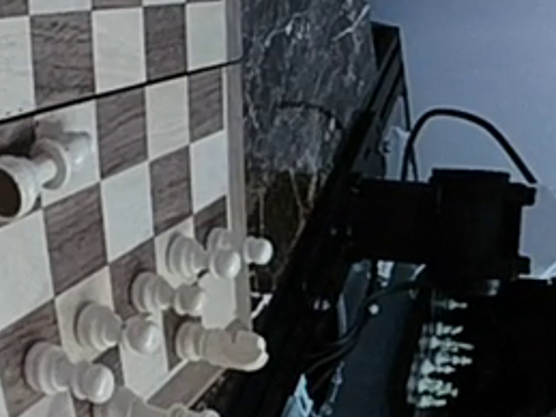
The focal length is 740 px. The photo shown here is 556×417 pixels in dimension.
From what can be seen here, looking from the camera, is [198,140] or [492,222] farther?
[492,222]

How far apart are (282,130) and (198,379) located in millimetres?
183

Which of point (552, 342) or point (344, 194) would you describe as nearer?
point (344, 194)

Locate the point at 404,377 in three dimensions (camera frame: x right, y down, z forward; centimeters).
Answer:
(13.0, 18.0, 76.3)

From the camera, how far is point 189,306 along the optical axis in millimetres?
305

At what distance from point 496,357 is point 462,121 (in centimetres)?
35.6

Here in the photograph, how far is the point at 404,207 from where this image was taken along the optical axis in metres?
0.54

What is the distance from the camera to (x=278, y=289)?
47.2cm

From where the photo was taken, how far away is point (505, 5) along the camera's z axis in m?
0.63

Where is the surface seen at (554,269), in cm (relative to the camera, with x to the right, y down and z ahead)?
(18.2, 4.3, 46.3)

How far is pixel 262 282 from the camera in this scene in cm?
44.8

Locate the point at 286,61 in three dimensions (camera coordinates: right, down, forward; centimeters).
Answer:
(0.5, -9.0, 44.9)

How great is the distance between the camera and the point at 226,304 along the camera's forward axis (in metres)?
0.35

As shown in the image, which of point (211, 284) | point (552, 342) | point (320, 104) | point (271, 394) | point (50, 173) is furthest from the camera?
point (552, 342)

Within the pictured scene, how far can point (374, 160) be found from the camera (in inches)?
24.24

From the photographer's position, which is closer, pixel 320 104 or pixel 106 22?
pixel 106 22

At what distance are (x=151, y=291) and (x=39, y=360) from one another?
0.197 ft

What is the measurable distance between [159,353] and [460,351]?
26.50 inches

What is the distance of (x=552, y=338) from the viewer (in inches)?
34.74

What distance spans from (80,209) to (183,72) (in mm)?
79

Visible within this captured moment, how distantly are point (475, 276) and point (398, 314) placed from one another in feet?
0.91

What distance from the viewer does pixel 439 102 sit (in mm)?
726

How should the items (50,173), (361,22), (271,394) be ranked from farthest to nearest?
(361,22) > (271,394) > (50,173)
